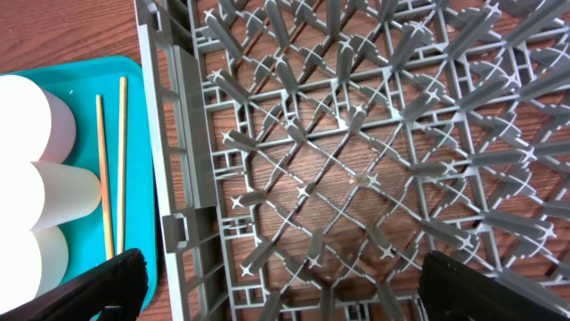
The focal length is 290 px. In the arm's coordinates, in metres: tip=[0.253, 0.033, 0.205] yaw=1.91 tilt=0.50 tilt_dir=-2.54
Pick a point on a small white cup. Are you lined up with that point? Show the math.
Small white cup: pixel (50, 195)
Where the gripper would land: (312, 204)
Gap right in the image ≈ -0.243 m
Gap up in the image ≈ 0.011 m
Image right, in the arm's axes = (cos(yaw), sin(yaw)) = (cos(1.91), sin(1.91)) = (-0.333, 0.943)
Image up, in the arm's axes = (-sin(yaw), cos(yaw)) = (-0.943, -0.333)
Move = gap right × image right + gap up × image up = -0.243 × (-0.333, 0.943) + 0.011 × (-0.943, -0.333) = (0.071, -0.233) m
New position = tip + move = (0.253, 0.033) + (0.071, -0.233) = (0.324, -0.200) m
Length of the move = √(0.071² + (-0.233)²) = 0.244 m
Lined up (within 0.02 m)? 0.244 ≥ 0.02, so no
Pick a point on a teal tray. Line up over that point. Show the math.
Teal tray: pixel (74, 80)
Where the gripper would land: (312, 204)
Gap right in the image ≈ -0.305 m
Gap up in the image ≈ 0.151 m
Image right, in the arm's axes = (cos(yaw), sin(yaw)) = (cos(1.91), sin(1.91)) = (-0.333, 0.943)
Image up, in the arm's axes = (-sin(yaw), cos(yaw)) = (-0.943, -0.333)
Move = gap right × image right + gap up × image up = -0.305 × (-0.333, 0.943) + 0.151 × (-0.943, -0.333) = (-0.041, -0.338) m
New position = tip + move = (0.253, 0.033) + (-0.041, -0.338) = (0.212, -0.305) m
Length of the move = √((-0.041)² + (-0.338)²) = 0.340 m
Already lined up (within 0.02 m)? 0.340 ≥ 0.02, so no
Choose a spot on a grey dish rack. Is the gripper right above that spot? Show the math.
Grey dish rack: pixel (523, 74)
Where the gripper would land: (312, 204)
Gap right in the image ≈ 0.198 m
Gap up in the image ≈ 0.125 m
Image right, in the arm's axes = (cos(yaw), sin(yaw)) = (cos(1.91), sin(1.91)) = (-0.333, 0.943)
Image up, in the arm's axes = (-sin(yaw), cos(yaw)) = (-0.943, -0.333)
Move = gap right × image right + gap up × image up = 0.198 × (-0.333, 0.943) + 0.125 × (-0.943, -0.333) = (-0.184, 0.145) m
New position = tip + move = (0.253, 0.033) + (-0.184, 0.145) = (0.069, 0.178) m
Length of the move = √((-0.184)² + 0.145²) = 0.234 m
Lined up (within 0.02 m)? 0.234 ≥ 0.02, so no
